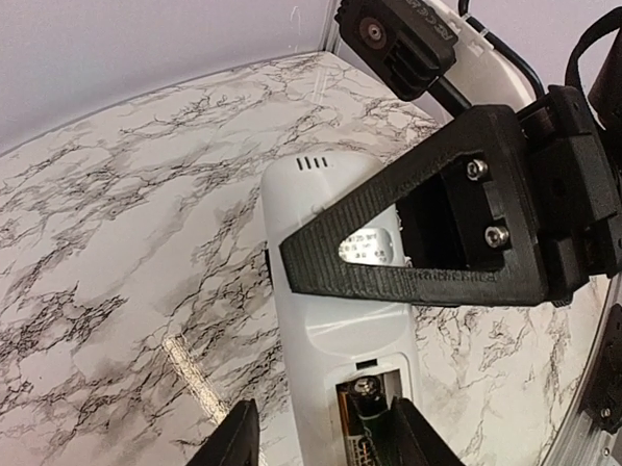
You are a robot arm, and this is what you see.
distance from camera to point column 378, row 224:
10.8 cm.
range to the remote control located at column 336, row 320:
10.2 cm.
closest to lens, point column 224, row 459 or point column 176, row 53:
Point column 224, row 459.
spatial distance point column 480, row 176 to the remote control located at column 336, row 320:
6.2 cm.
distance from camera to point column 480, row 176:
9.6 cm.
